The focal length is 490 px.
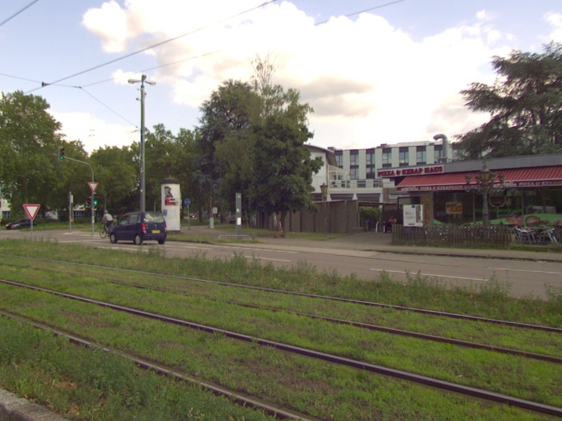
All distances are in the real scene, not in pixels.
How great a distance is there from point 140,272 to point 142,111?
74.7 ft

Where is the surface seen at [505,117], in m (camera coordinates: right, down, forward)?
(24.03, -9.78, 55.67)

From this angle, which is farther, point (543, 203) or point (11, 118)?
point (11, 118)

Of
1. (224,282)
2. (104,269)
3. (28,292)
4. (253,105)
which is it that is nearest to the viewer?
(28,292)

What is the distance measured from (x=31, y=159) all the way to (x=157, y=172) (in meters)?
17.0

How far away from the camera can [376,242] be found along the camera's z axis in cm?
2746

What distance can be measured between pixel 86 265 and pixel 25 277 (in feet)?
9.86

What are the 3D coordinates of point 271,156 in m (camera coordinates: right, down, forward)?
(-0.73, -3.68, 34.25)

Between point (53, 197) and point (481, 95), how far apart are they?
6289cm

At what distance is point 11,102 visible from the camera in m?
64.5

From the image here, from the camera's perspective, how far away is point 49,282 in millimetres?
9907

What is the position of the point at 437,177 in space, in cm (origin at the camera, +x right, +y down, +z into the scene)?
(836, -174, 2749)

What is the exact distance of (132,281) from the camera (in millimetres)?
10503

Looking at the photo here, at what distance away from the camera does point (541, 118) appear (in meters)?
53.6

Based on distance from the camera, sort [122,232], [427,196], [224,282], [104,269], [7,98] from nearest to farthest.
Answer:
[224,282], [104,269], [122,232], [427,196], [7,98]

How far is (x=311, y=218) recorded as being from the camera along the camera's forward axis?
38.3 meters

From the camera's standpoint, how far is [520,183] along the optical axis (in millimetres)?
24008

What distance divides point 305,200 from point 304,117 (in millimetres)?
6708

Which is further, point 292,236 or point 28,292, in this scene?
point 292,236

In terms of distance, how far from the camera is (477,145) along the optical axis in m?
54.4

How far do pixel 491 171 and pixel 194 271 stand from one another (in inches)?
630

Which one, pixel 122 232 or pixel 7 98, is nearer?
pixel 122 232

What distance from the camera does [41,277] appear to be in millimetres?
11231
